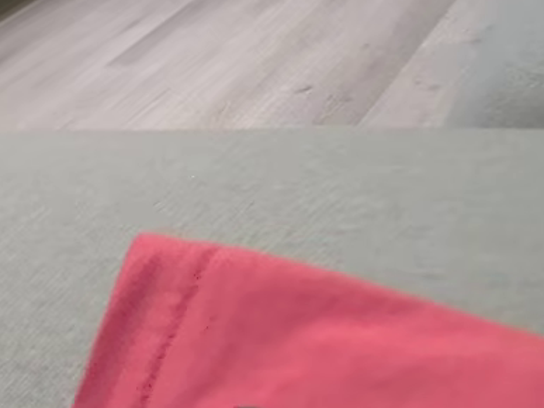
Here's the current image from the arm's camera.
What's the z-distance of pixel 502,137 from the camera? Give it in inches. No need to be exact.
Roughly 13 in.
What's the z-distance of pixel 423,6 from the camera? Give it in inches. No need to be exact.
Roughly 65 in.
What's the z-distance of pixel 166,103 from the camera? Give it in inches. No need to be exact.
Roughly 59 in.
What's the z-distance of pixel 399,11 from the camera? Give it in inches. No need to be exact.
Roughly 65 in.
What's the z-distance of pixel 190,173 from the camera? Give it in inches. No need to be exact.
Roughly 14 in.
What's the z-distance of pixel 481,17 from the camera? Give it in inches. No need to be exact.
Roughly 61 in.
